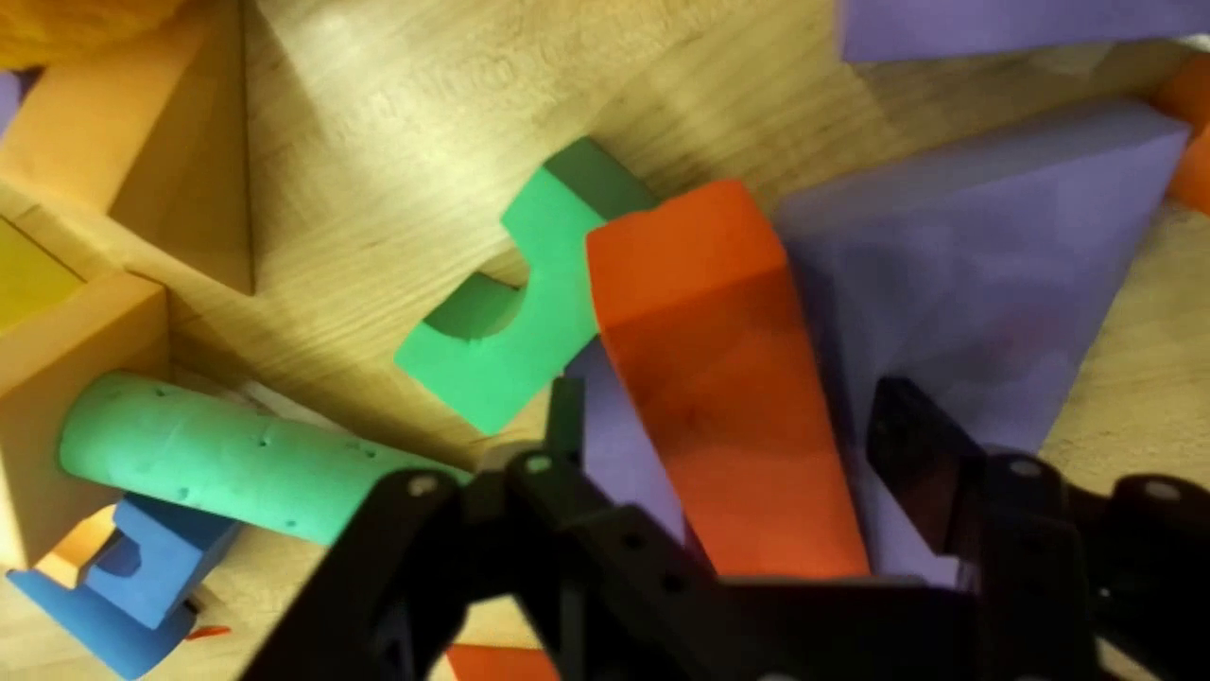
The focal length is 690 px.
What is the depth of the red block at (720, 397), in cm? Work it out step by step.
Real size: about 3.6 cm
Opposite edges: (641, 420), (817, 371)
Apparent size = sqrt((817 - 641)^2 + (420 - 371)^2) = 183 px
Depth = focal length * real size / apparent size = 690 * 3.6 / 183 = 13.6 cm
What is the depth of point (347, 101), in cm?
19.8
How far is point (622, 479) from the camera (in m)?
0.19
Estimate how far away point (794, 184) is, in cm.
17.8
